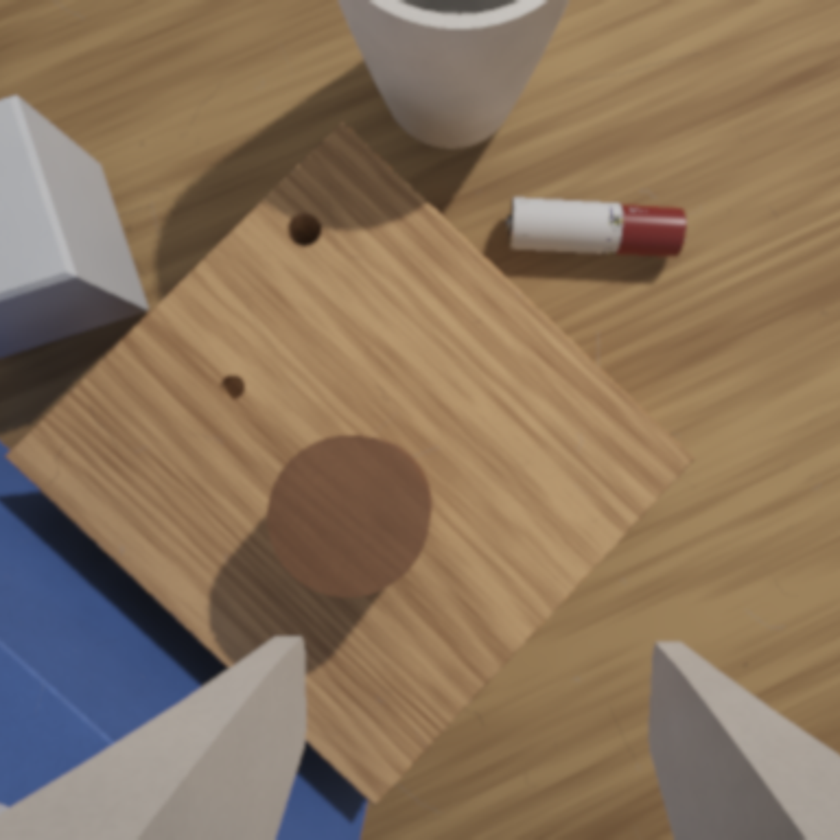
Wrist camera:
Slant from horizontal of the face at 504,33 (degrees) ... 87
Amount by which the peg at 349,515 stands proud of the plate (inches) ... 1
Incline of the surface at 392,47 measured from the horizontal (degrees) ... 85
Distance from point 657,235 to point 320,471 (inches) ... 5
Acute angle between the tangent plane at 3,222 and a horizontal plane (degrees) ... 0
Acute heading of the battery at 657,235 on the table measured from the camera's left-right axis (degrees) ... 2
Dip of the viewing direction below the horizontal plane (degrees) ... 87
